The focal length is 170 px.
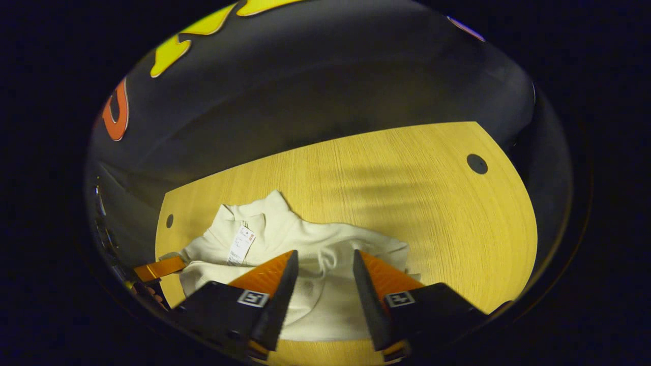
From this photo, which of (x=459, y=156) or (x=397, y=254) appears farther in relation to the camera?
(x=459, y=156)

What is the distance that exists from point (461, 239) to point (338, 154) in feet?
0.967

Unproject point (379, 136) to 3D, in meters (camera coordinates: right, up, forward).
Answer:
(0.117, 0.128, 0.336)

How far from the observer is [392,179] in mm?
271

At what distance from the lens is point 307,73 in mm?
181

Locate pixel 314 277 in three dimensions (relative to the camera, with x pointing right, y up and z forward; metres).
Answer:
(-0.018, -0.148, 0.203)

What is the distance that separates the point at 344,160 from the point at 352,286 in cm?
25.3

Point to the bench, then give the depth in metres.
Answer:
(407, 188), 0.255 metres

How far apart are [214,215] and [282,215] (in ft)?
0.643

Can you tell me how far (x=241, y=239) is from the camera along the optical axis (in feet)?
0.841

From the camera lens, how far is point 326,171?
1.026 feet

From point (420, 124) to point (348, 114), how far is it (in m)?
0.185

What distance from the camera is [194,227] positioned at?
12.29 inches

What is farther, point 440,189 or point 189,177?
point 189,177

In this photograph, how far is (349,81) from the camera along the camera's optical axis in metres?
0.200

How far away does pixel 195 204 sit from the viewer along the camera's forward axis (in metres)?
0.358

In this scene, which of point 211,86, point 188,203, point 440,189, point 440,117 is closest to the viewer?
point 211,86

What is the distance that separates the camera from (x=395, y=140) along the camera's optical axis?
320mm
